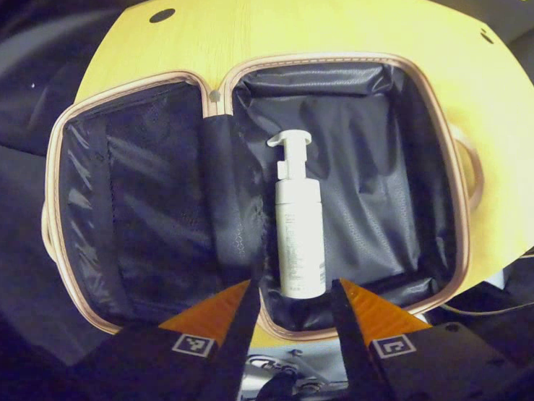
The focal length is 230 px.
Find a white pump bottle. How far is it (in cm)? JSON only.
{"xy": [298, 207], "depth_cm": 21.2}
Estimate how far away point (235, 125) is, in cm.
20.2
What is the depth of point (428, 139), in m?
0.227
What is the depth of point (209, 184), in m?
0.187
